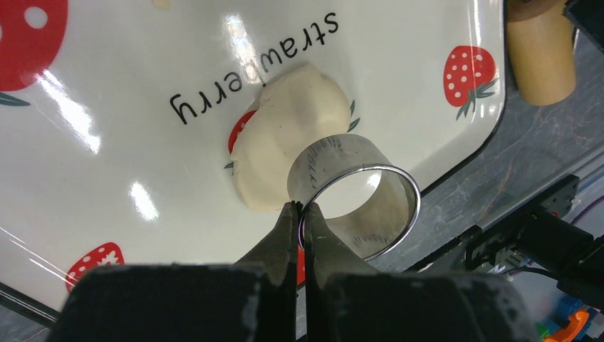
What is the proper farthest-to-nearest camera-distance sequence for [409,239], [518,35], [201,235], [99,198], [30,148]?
[409,239]
[518,35]
[201,235]
[99,198]
[30,148]

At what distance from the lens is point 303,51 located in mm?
181

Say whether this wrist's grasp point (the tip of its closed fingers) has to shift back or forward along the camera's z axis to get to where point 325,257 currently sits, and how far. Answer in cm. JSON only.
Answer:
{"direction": "back", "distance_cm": 6.5}

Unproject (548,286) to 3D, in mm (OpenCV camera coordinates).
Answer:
(451, 213, 572)

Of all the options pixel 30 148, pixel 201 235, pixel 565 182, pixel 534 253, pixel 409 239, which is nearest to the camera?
pixel 30 148

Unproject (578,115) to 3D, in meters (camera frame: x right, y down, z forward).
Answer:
(0.320, -0.068, 0.361)

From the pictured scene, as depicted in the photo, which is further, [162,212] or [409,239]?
[409,239]

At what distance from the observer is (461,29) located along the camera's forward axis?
0.224 metres

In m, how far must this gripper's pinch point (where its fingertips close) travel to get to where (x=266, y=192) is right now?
0.066

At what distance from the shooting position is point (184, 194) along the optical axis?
7.31 inches

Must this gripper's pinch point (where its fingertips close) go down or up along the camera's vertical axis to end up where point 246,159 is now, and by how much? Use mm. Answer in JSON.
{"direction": "up", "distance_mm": 26}

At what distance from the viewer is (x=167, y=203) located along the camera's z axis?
18.3cm

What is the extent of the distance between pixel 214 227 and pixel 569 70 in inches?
11.83

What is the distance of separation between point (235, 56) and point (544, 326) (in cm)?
86.7

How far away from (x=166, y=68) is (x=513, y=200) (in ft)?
1.334

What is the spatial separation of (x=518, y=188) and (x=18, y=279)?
466 millimetres

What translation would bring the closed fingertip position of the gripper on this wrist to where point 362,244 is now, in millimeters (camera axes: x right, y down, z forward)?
(31, 19, 11)

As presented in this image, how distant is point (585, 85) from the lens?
339mm

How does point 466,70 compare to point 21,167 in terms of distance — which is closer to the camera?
point 21,167

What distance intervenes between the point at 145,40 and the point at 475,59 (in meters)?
0.232

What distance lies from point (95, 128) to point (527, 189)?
45.0 cm

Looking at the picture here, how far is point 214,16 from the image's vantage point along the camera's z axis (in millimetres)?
153

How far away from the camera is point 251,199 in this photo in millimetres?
207

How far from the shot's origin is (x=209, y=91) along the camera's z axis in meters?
0.167

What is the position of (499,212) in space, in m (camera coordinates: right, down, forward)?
(0.238, 0.049, 0.378)

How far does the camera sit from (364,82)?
0.683 ft

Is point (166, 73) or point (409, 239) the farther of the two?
point (409, 239)
